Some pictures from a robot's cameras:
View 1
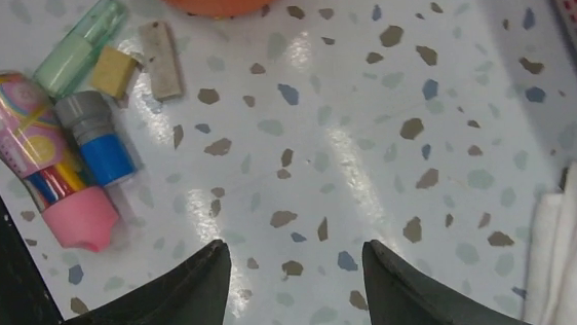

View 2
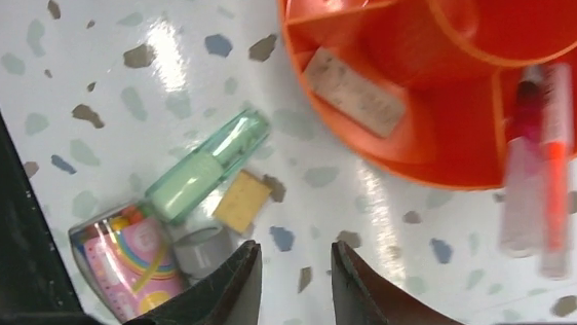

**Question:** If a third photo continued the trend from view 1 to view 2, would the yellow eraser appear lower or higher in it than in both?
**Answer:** Lower

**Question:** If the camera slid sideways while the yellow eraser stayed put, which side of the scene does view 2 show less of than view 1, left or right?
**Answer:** Right

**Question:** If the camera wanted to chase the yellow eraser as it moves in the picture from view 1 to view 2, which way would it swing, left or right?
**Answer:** Right

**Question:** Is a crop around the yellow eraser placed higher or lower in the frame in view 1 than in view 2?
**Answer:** Higher

